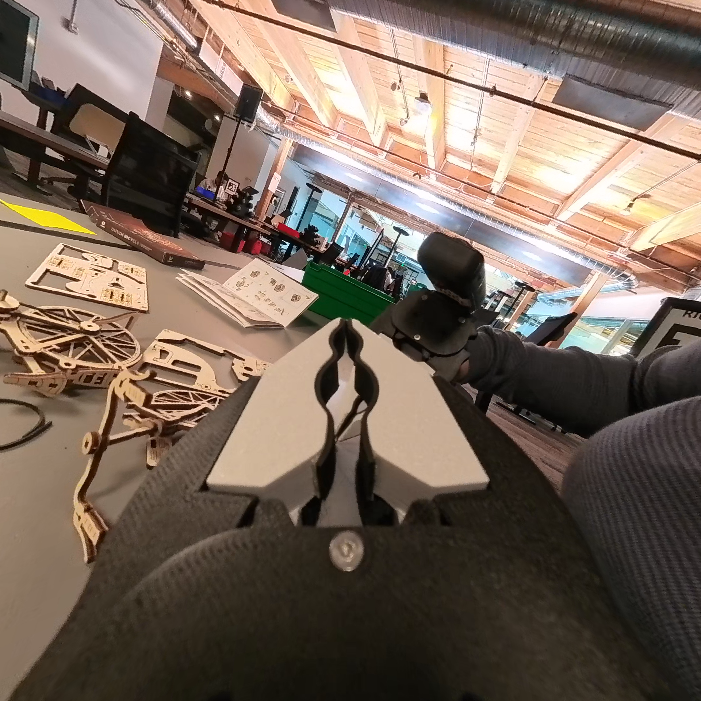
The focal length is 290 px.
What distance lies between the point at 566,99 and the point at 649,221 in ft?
12.96

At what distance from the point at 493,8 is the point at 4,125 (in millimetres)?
2902

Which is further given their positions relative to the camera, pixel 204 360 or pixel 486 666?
pixel 204 360

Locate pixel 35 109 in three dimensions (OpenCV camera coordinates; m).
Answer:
(-4.606, -3.526, 4.307)

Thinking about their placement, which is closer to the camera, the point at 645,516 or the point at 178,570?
the point at 178,570

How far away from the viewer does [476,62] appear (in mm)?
3290

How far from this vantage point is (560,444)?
3.49m

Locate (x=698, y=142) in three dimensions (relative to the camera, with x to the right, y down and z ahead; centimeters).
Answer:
(344.6, -206.2, 291.1)

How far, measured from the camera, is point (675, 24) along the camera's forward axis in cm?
162.8

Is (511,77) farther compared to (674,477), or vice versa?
(511,77)

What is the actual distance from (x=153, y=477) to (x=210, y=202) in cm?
395.7

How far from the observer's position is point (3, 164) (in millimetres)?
3380

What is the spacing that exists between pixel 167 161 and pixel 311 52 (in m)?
4.47

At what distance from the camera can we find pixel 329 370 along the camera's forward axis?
100mm

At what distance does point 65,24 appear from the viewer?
445.7 centimetres

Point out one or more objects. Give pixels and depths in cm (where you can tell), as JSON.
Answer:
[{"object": "black cord", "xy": [23, 428]}, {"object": "open booklet", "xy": [250, 295]}, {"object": "kit box", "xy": [144, 235], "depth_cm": 54.0}, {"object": "green bin", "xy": [341, 292], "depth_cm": 68.5}]

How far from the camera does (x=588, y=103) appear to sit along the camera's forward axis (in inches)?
83.82

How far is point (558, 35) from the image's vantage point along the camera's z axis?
1847 millimetres
